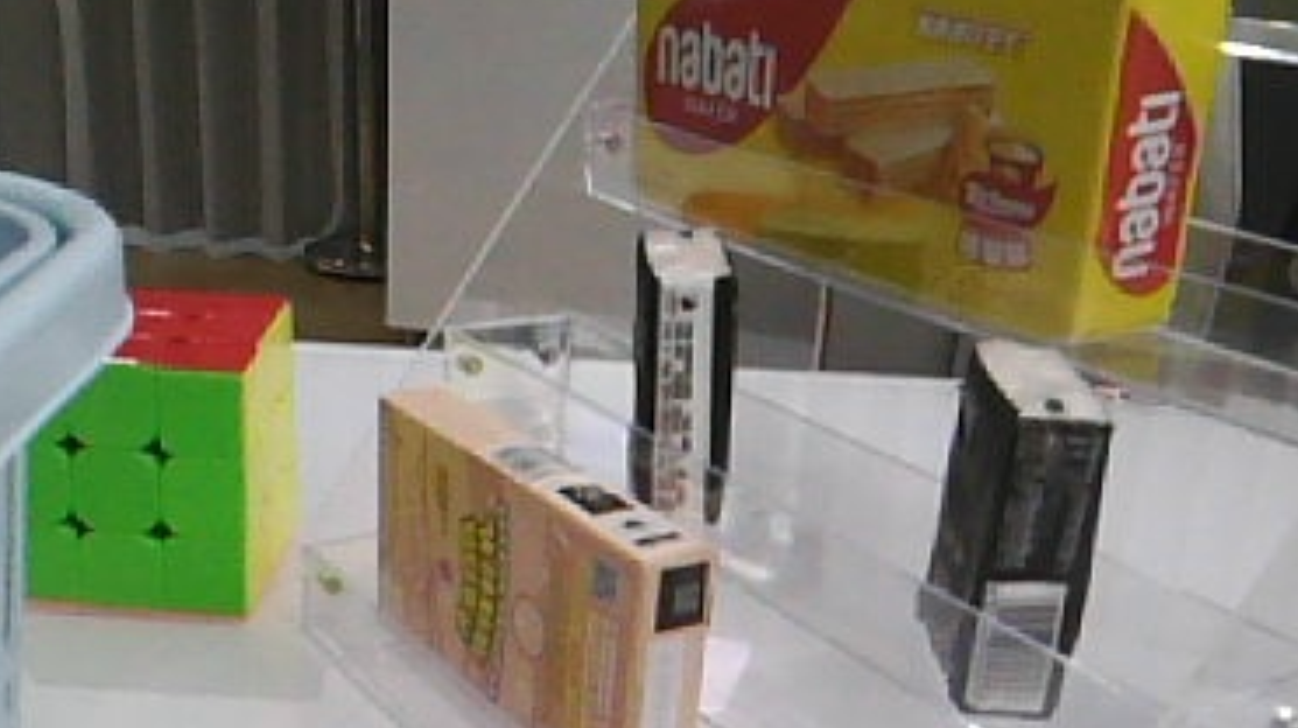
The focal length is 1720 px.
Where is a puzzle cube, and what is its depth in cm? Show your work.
Pixel: (166, 474)
Opposite edges: (164, 292), (164, 610)
Apparent size = 610 - 292 = 318 px
Physical size ≈ 11.7 cm
Distance from the camera = focal length · physical size / apparent size = 1720 · 11.7 / 318 = 63.3 cm
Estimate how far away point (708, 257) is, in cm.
49.6
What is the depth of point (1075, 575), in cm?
38.9
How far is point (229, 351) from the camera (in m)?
0.58
